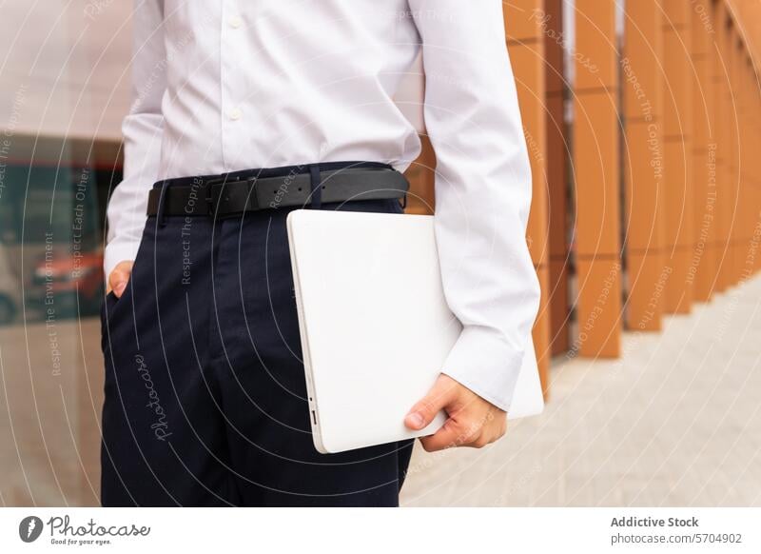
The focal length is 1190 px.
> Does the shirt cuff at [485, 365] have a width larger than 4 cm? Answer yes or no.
yes
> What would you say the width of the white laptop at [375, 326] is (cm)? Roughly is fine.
~29 cm
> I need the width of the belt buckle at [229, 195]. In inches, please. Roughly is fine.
~2 in
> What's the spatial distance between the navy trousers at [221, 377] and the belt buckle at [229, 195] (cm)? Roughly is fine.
~23 cm
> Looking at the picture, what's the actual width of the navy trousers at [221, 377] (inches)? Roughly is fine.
~16 in
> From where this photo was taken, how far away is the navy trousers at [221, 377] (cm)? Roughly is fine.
~151 cm
